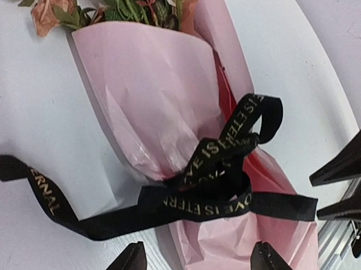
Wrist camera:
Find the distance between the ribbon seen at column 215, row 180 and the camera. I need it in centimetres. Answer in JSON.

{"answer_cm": 19.6}

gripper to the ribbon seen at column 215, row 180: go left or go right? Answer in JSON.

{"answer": "right"}

